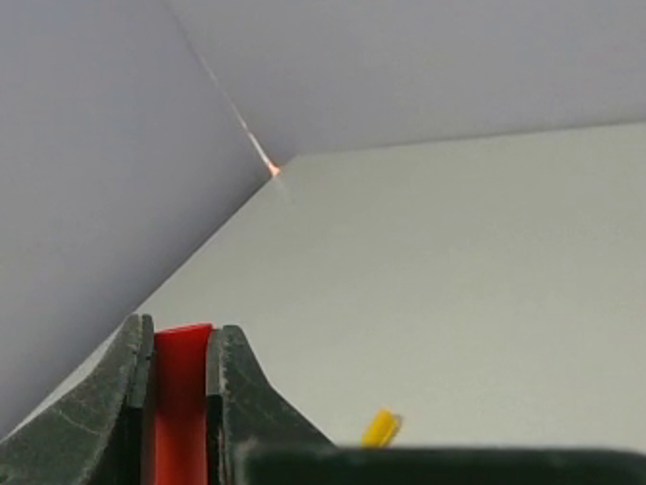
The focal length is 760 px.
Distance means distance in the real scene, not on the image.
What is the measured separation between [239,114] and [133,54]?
0.540ft

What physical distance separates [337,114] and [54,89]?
0.319m

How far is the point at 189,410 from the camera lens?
0.466 ft

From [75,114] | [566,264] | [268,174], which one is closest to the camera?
[566,264]

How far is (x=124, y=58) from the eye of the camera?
86.5 cm

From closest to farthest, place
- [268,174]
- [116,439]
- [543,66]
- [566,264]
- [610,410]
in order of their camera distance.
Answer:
1. [116,439]
2. [610,410]
3. [566,264]
4. [543,66]
5. [268,174]

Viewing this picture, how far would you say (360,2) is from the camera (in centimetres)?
74.4

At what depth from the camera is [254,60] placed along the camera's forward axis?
0.890 metres

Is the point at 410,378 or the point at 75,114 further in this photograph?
the point at 75,114

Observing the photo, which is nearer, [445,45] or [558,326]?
[558,326]

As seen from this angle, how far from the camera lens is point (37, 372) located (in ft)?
2.621

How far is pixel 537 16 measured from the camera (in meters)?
0.651

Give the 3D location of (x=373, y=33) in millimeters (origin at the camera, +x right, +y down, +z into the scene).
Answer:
(49, -206, 762)

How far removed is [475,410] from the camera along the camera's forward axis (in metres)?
0.479

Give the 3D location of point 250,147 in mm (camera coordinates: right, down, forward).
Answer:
(-97, -126, 998)

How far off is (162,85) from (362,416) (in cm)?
53.8

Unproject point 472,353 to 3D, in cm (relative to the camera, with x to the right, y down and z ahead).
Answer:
(9.8, 7.4, 52.4)

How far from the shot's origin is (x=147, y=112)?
0.888m

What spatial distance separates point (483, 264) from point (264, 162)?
1.556ft

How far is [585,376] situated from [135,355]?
394mm

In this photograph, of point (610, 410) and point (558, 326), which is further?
point (558, 326)

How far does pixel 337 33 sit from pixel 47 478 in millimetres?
757

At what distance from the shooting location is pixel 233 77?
0.934 meters
